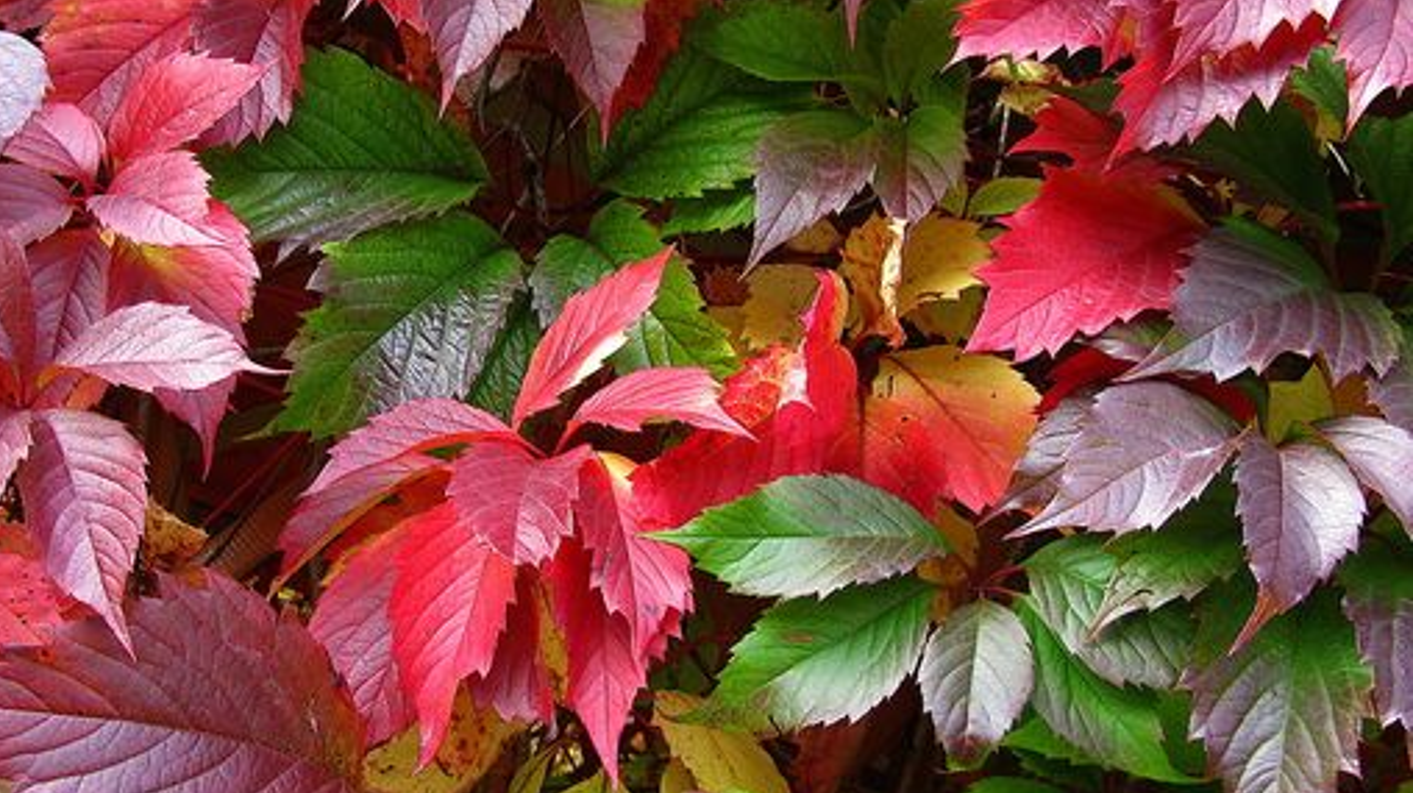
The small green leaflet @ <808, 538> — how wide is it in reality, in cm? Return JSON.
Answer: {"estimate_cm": 2.9}
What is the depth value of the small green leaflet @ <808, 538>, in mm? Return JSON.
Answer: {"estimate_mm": 581}
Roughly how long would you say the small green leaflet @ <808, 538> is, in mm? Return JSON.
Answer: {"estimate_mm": 70}
